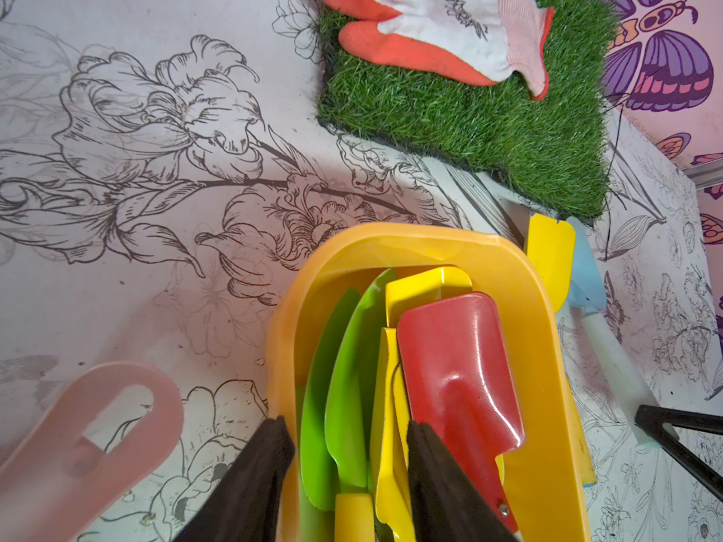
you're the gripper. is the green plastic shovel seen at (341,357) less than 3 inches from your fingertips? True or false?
true
